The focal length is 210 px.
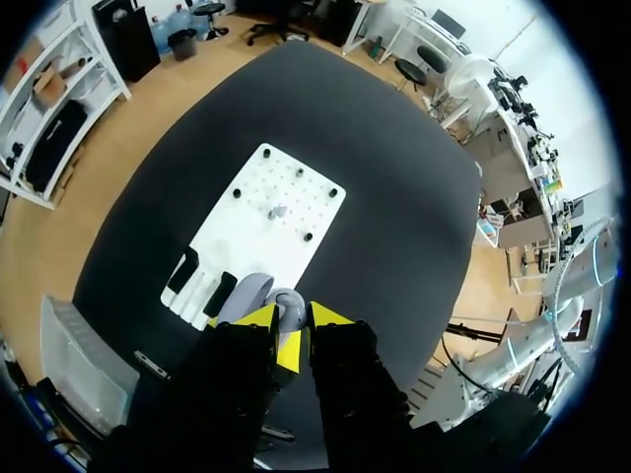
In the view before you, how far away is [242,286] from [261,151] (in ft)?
0.867

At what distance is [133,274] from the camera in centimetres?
24.6

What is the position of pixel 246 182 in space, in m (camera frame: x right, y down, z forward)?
(-0.082, -0.071, 0.301)

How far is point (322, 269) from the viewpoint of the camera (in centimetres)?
30.3

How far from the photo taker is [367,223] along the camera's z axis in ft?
1.086

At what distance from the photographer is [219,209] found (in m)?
0.286

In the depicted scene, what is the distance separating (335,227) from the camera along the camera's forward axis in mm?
319

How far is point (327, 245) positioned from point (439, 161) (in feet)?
1.176

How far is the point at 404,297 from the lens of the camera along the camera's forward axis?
322mm

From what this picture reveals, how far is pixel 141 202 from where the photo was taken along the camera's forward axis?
10.52 inches

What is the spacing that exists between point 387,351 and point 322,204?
0.278 metres

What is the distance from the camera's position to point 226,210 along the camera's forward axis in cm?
28.8

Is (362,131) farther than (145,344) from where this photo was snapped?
Yes

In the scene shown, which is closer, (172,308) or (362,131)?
(172,308)

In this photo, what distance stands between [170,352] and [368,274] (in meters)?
0.342

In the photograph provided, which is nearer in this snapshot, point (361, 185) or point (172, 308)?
point (172, 308)

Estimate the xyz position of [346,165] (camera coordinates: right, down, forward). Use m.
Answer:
(0.077, -0.113, 0.344)
